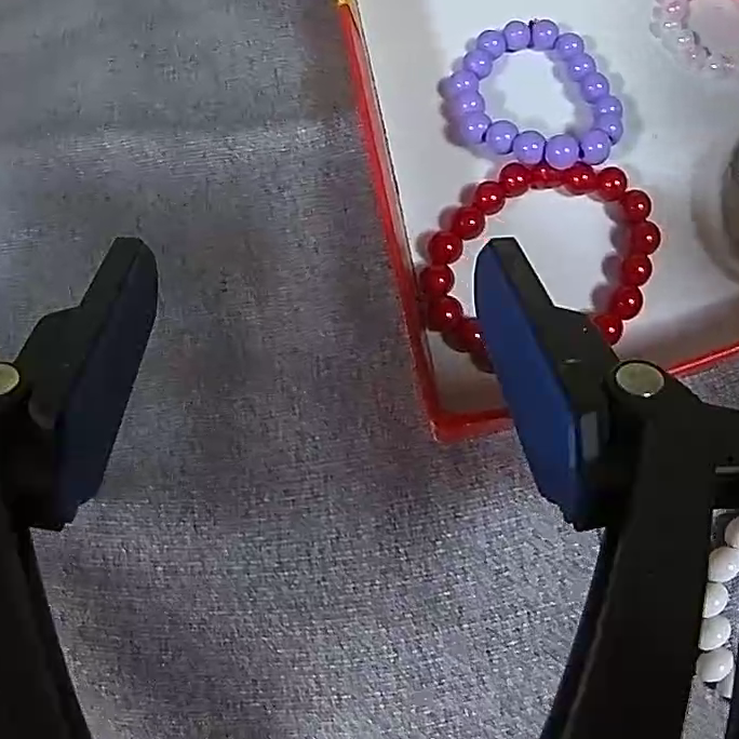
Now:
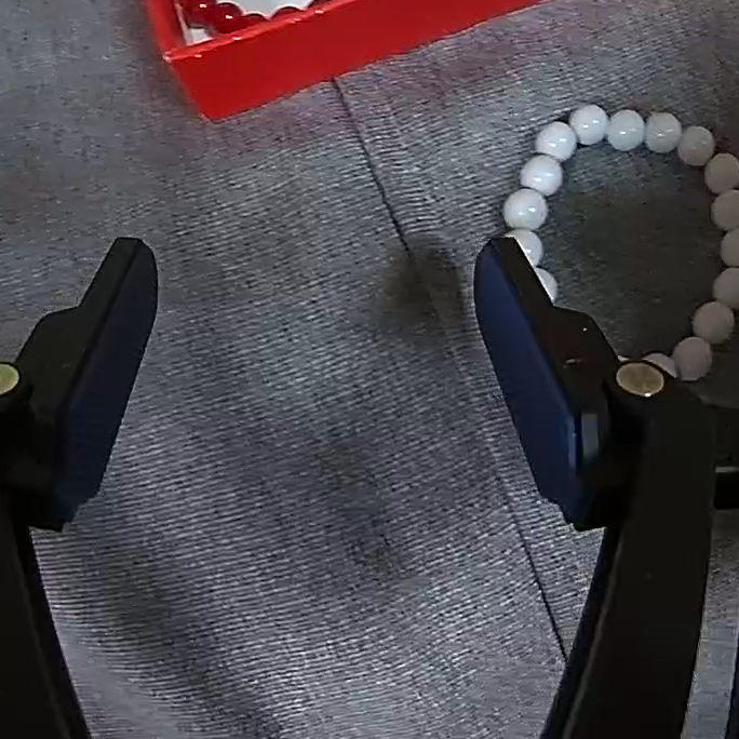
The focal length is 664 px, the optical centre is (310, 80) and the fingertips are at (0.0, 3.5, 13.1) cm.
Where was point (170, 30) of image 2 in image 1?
[412, 342]
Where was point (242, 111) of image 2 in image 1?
[476, 436]
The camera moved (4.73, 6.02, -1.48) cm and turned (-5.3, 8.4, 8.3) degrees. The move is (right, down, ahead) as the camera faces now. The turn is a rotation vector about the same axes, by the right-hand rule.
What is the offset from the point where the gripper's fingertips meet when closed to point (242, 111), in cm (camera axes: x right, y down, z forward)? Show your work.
Match in image 1: (476, 436)
Lens distortion: too large to triangulate
Estimated depth ≈ 16.8 cm
Right of the camera = (x − centre x) × depth / focal length = (242 − 310) × 16.8 / 664 = -1.7 cm
Down from the camera = (y − centre y) × depth / focal length = (111 − 80) × 16.8 / 664 = 0.8 cm
From the fingertips = (right, down, depth) − fingertips = (-1.7, 0.8, 16.8) − (0.0, 3.5, 13.1) = (-1.7, -2.7, 3.7) cm
Between the fingers? no
